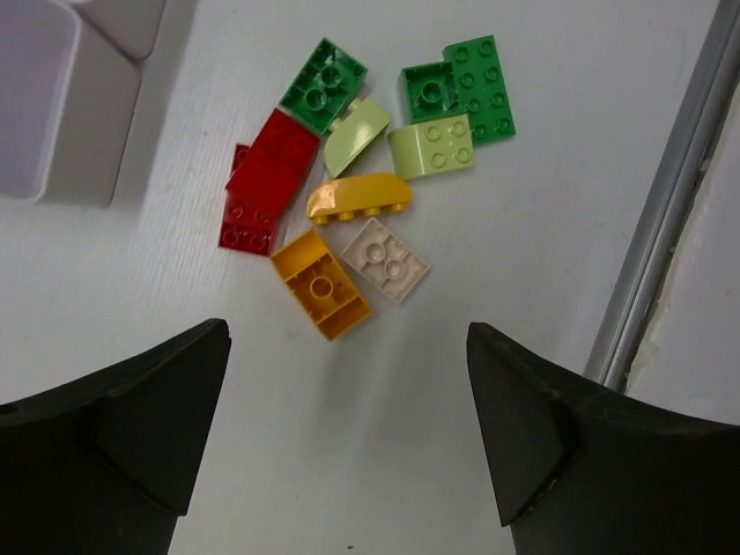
the cream brick at (387, 260)–the orange slope at (361, 197) distance (centimetres) = 4
d_depth(the metal rail at (665, 220), the orange slope at (361, 197)) (centimetres) = 5
the point at (141, 496) depth value (centimetres) = 9
more distant of the point at (535, 241) / the orange brick at (320, 283) = point at (535, 241)
the cream brick at (387, 260) depth value (centimetres) = 28
the point at (437, 20) camera range (centimetres) = 29
sensor-to-point at (87, 479) distance (centimetres) = 8
closest between the point at (458, 158) and the point at (228, 339) = point at (228, 339)
